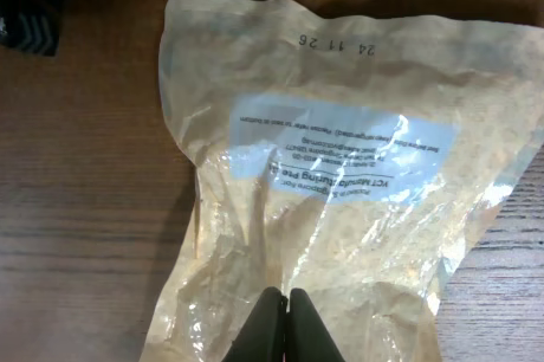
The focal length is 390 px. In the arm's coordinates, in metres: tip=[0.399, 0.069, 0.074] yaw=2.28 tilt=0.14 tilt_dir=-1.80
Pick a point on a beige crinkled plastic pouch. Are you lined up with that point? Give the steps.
Beige crinkled plastic pouch: at (382, 275)
Going straight down, the gripper lands at: (294, 216)
Error right in the image ≈ 0.036 m
Error up in the image ≈ -0.030 m
Image right, in the arm's axes = (cos(yaw), sin(yaw)) = (cos(2.28), sin(2.28)) = (-0.651, 0.759)
Image up, in the arm's axes = (-sin(yaw), cos(yaw)) = (-0.759, -0.651)
Move = error right × image right + error up × image up = 0.036 × (-0.651, 0.759) + (-0.030) × (-0.759, -0.651) = (-0.001, 0.047) m
Goal = tip + move = (0.399, 0.069) + (-0.001, 0.047) = (0.398, 0.116) m
Distance to move = √((-0.001)² + 0.047²) = 0.047 m
Lined up (within 0.02 m)? 0.047 ≥ 0.02, so no
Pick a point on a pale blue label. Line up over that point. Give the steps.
Pale blue label: at (344, 159)
Going straight down, the gripper lands at: (294, 216)
Error right in the image ≈ 0.017 m
Error up in the image ≈ 0.022 m
Image right, in the arm's axes = (cos(yaw), sin(yaw)) = (cos(2.28), sin(2.28)) = (-0.651, 0.759)
Image up, in the arm's axes = (-sin(yaw), cos(yaw)) = (-0.759, -0.651)
Move = error right × image right + error up × image up = 0.017 × (-0.651, 0.759) + 0.022 × (-0.759, -0.651) = (-0.028, -0.001) m
Goal = tip + move = (0.399, 0.069) + (-0.028, -0.001) = (0.371, 0.068) m
Distance to move = √((-0.028)² + (-0.001)²) = 0.028 m
Lined up to begin with (within 0.02 m)? 0.028 ≥ 0.02, so no
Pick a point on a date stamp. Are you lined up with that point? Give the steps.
Date stamp: at (340, 43)
Going straight down, the gripper lands at: (294, 216)
Error right in the image ≈ 0.014 m
Error up in the image ≈ 0.061 m
Image right, in the arm's axes = (cos(yaw), sin(yaw)) = (cos(2.28), sin(2.28)) = (-0.651, 0.759)
Image up, in the arm's axes = (-sin(yaw), cos(yaw)) = (-0.759, -0.651)
Move = error right × image right + error up × image up = 0.014 × (-0.651, 0.759) + 0.061 × (-0.759, -0.651) = (-0.055, -0.029) m
Goal = tip + move = (0.399, 0.069) + (-0.055, -0.029) = (0.344, 0.040) m
Distance to move = √((-0.055)² + (-0.029)²) = 0.062 m
Lined up (within 0.02 m)? 0.062 ≥ 0.02, so no
